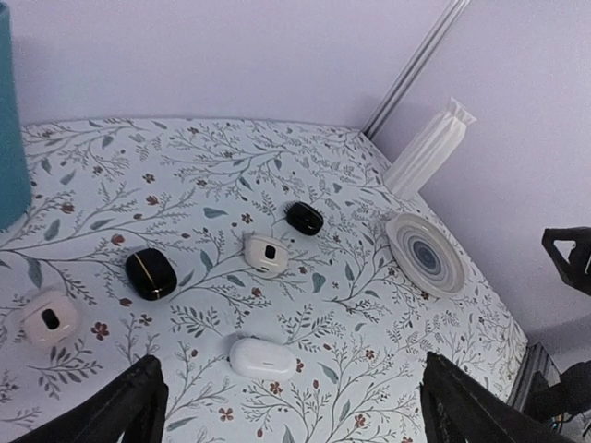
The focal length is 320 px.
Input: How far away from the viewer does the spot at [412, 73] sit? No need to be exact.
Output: 72 centimeters
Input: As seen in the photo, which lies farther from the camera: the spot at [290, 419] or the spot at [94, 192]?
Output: the spot at [94, 192]
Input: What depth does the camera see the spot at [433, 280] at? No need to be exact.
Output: 50 centimeters
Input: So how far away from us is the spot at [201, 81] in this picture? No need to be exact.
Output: 47 centimeters
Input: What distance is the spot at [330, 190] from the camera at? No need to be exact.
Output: 55 centimeters
